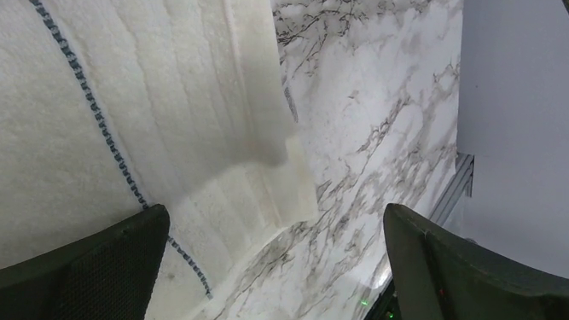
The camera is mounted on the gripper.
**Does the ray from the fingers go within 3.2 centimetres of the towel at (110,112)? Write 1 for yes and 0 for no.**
0

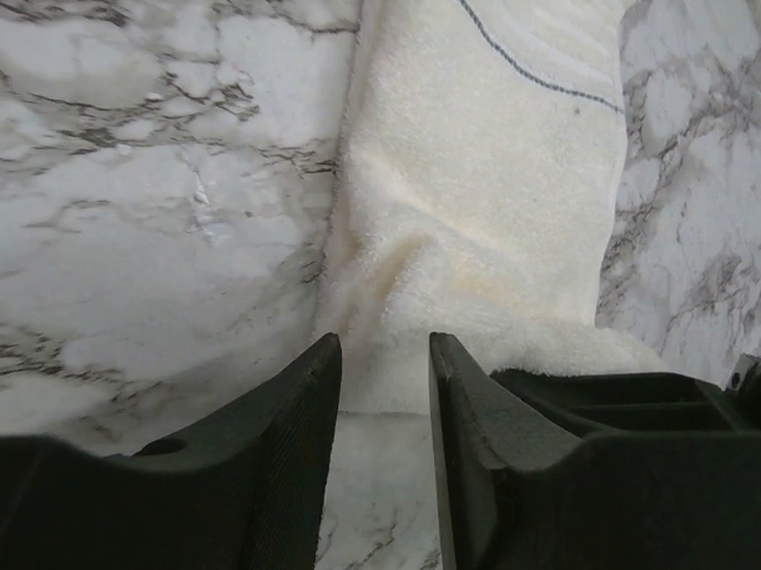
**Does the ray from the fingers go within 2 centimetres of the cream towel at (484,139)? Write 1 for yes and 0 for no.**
0

